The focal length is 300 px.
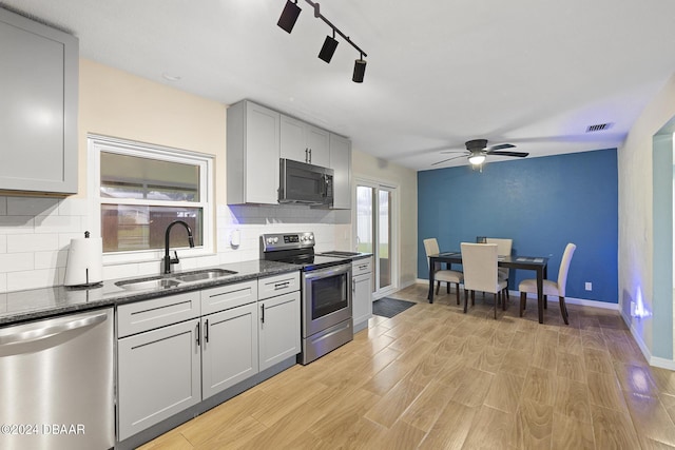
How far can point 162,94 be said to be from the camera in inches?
98.8

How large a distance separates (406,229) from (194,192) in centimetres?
423

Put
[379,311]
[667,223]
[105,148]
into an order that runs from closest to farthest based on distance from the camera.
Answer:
[105,148] → [667,223] → [379,311]

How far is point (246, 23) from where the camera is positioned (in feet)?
5.73

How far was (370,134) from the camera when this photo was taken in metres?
3.91

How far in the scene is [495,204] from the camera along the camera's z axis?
5.52 m

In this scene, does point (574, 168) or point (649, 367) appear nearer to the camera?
point (649, 367)

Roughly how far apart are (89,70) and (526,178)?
5.90 m

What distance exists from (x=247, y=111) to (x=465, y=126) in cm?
250

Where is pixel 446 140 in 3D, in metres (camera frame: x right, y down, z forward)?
(1.51, -1.17, 4.19)

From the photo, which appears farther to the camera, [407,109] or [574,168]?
[574,168]

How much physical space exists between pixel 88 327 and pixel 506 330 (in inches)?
159

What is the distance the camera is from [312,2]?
1.52m

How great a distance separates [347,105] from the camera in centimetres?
299

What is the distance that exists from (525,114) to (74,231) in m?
4.12

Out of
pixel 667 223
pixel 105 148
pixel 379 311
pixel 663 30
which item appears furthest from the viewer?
pixel 379 311

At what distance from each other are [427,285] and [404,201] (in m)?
1.78

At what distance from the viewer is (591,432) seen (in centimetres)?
192

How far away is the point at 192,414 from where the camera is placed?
208cm

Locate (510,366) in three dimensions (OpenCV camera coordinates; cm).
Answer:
(160, 131, 279)

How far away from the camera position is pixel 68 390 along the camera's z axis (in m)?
1.54

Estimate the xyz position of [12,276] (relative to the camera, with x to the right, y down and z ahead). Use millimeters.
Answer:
(-1961, 311, 1820)

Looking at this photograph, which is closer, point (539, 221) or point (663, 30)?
point (663, 30)
